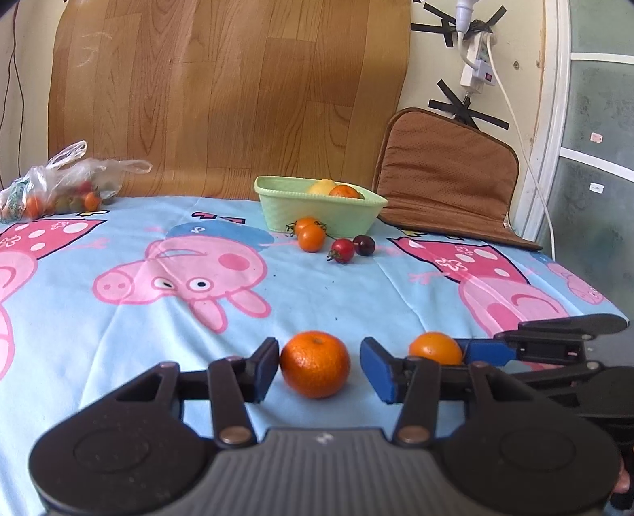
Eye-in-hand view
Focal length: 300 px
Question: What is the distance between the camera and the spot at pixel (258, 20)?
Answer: 16.5 in

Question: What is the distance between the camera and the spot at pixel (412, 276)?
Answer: 11.9 in

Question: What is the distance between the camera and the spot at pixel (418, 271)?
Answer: 12.4 in

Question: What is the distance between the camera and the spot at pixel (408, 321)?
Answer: 9.0 in

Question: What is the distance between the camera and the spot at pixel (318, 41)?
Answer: 17.6 in

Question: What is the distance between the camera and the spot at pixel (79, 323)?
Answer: 6.4 in

